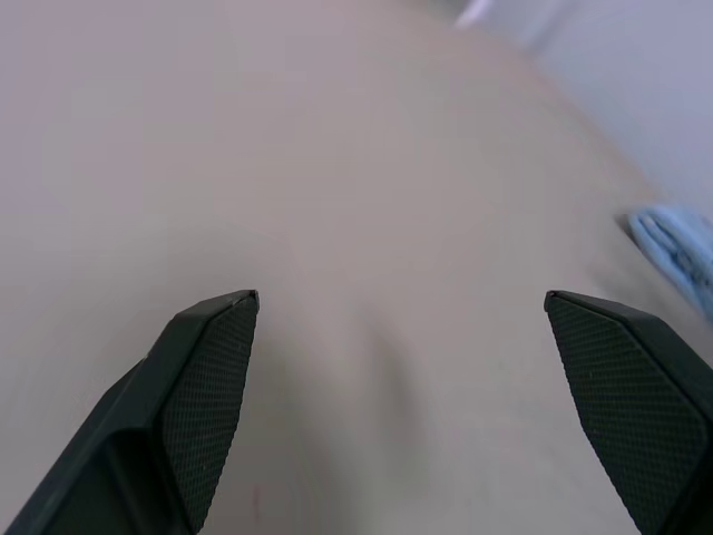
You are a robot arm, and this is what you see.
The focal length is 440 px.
**Question:** Please report the distance between the lens and the spot at pixel 707,323.
**Answer:** 463 mm

**Question:** the spot at pixel 505,69 or the spot at pixel 677,438 nearer to camera
**Answer:** the spot at pixel 677,438

**Question:** Tell me the distance from the camera to the spot at pixel 654,227.
**Answer:** 457 mm

**Question:** Nearer to camera: the spot at pixel 205,450, or the spot at pixel 666,237?
**Answer:** the spot at pixel 205,450

**Question:** What is the distance between the camera and the spot at pixel 192,516?
**Answer:** 67 mm

